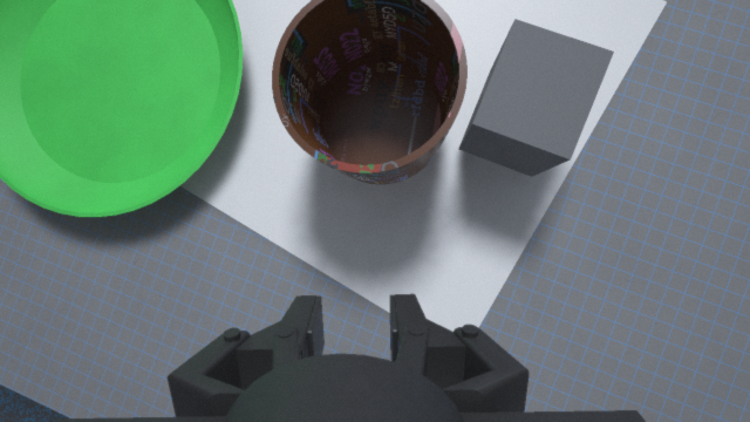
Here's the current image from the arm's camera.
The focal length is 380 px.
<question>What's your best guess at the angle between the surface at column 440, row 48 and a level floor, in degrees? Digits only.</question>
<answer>88</answer>
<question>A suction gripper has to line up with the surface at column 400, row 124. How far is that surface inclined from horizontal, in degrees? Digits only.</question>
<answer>0</answer>
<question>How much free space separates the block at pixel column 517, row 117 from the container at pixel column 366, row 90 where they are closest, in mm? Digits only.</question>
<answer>9</answer>
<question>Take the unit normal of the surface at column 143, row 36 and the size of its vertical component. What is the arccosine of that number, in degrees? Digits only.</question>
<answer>0</answer>
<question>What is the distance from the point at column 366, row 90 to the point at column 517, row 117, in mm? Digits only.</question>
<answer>116</answer>
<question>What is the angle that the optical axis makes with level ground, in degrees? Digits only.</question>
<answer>84</answer>
